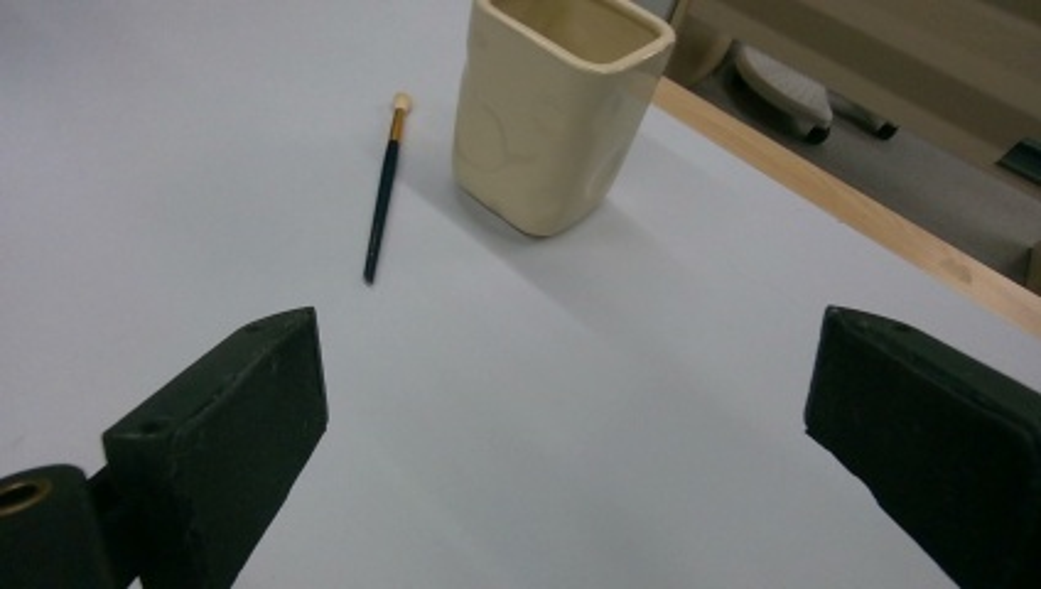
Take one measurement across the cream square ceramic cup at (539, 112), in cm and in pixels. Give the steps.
True size ≈ 9.5 cm
Opposite edges: (457, 101), (639, 127)
Apparent size = √((639 - 457)² + (127 - 101)²) = 184 px
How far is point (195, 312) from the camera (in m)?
0.23
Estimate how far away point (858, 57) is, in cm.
118.7
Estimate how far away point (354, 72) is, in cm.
37.3
